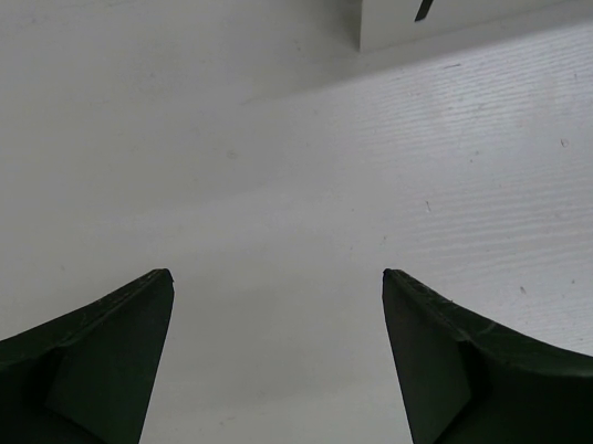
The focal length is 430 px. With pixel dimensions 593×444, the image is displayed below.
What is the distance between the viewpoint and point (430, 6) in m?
0.22

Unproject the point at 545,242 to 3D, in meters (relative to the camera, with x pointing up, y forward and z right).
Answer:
(-0.013, 0.272, 0.157)

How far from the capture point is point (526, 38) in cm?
26.3

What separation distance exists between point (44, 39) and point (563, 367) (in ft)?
1.17

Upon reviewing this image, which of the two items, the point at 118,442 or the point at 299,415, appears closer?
the point at 118,442

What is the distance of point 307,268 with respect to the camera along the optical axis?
0.964 ft

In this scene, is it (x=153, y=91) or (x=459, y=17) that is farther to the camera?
(x=153, y=91)

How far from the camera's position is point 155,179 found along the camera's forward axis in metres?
0.30

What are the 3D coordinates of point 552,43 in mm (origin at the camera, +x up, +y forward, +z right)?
(107, 262, 154)

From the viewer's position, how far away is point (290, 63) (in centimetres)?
28.3

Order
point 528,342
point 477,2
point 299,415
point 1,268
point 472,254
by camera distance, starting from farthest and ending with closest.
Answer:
point 1,268 > point 299,415 > point 472,254 > point 477,2 > point 528,342

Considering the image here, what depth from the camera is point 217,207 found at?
298 millimetres

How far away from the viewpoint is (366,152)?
28.2 centimetres

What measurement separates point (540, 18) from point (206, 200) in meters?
0.24

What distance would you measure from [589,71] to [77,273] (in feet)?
1.20

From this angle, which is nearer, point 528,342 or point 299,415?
point 528,342

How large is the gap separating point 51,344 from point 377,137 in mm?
235

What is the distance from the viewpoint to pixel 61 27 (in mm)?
302

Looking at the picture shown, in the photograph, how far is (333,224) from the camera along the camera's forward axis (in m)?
0.29

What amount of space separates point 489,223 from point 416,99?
9.1 centimetres

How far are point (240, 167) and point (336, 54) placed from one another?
96 millimetres

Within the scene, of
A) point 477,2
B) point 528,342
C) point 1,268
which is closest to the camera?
point 528,342

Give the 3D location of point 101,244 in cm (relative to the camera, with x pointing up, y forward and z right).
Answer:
(-1.7, 31.2, -14.3)
